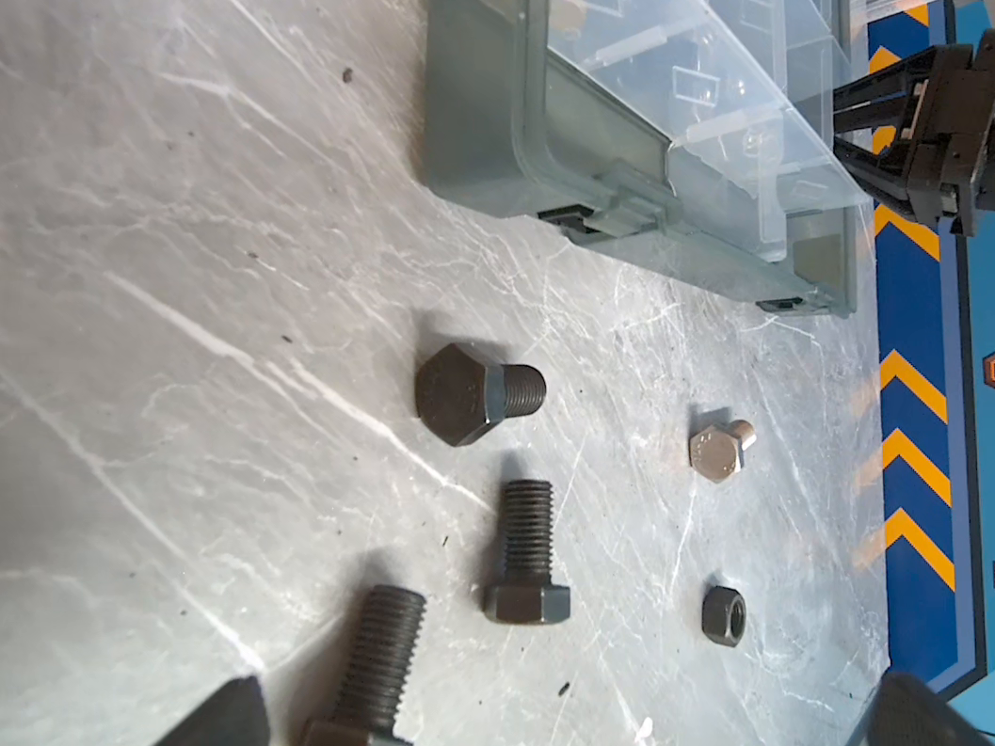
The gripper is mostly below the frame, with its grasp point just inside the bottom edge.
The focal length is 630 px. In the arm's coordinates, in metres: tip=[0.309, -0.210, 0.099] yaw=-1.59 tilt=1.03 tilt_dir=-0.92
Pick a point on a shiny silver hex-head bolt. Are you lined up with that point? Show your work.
Shiny silver hex-head bolt: pixel (720, 449)
Spot straight below the gripper: (265, 613)
Offset right in the picture ≈ 0.210 m
Offset up in the picture ≈ 0.027 m
Picture right, in the arm's axes = (cos(yaw), sin(yaw)) = (cos(-1.59), sin(-1.59)) = (-0.019, -1.000)
Picture up, in the arm's axes = (-sin(yaw), cos(yaw)) = (1.000, -0.019)
Move = offset right × picture right + offset up × picture up = 0.210 × (-0.019, -1.000) + 0.027 × (1.000, -0.019) = (0.023, -0.211) m
Goal = tip + move = (0.309, -0.210) + (0.023, -0.211) = (0.332, -0.421) m
Length of the move = √(0.023² + (-0.211)²) = 0.212 m
Lined up (within 0.02 m)? 0.212 ≥ 0.02, so no
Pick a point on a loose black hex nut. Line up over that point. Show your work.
Loose black hex nut: pixel (723, 615)
Spot straight below the gripper: (265, 613)
Offset right in the picture ≈ 0.225 m
Offset up in the picture ≈ -0.051 m
Picture right, in the arm's axes = (cos(yaw), sin(yaw)) = (cos(-1.59), sin(-1.59)) = (-0.019, -1.000)
Picture up, in the arm's axes = (-sin(yaw), cos(yaw)) = (1.000, -0.019)
Move = offset right × picture right + offset up × picture up = 0.225 × (-0.019, -1.000) + (-0.051) × (1.000, -0.019) = (-0.055, -0.224) m
Goal = tip + move = (0.309, -0.210) + (-0.055, -0.224) = (0.254, -0.434) m
Length of the move = √((-0.055)² + (-0.224)²) = 0.231 m
Lined up before moving (within 0.02 m)? 0.231 ≥ 0.02, so no
